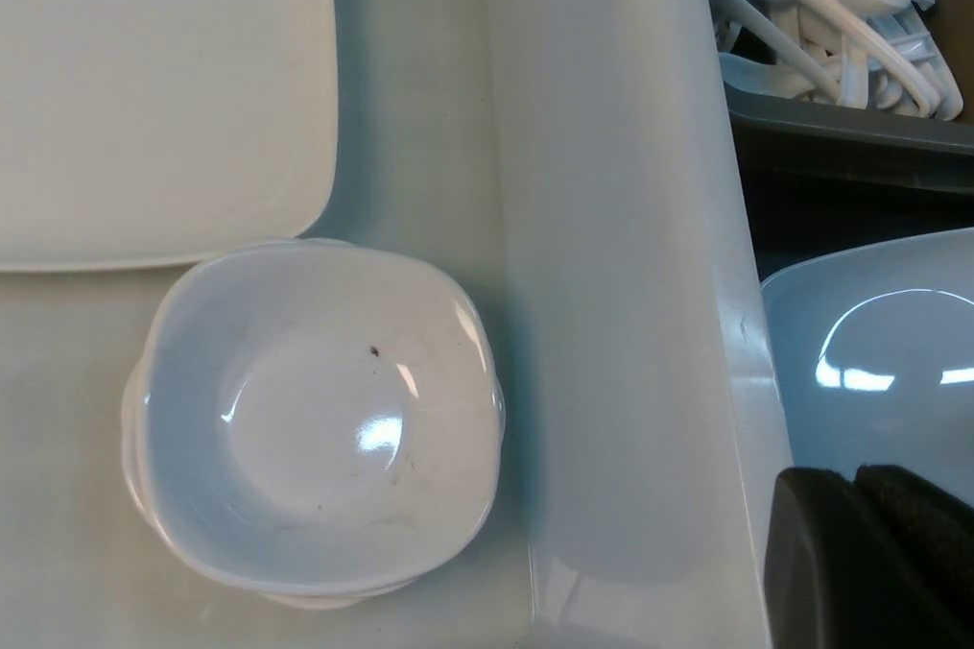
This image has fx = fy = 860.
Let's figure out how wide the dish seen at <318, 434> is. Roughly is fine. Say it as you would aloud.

Thirteen centimetres

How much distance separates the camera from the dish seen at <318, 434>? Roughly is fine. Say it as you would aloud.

Thirty-three centimetres

